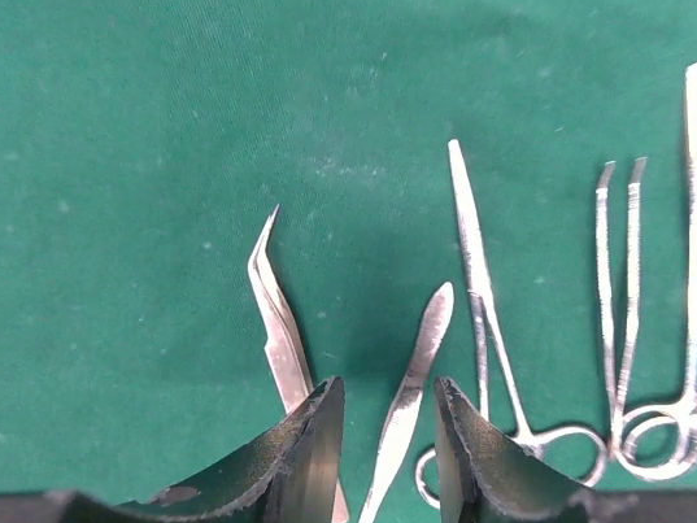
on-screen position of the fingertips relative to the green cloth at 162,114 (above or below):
Below.
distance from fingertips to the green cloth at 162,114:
9 centimeters.
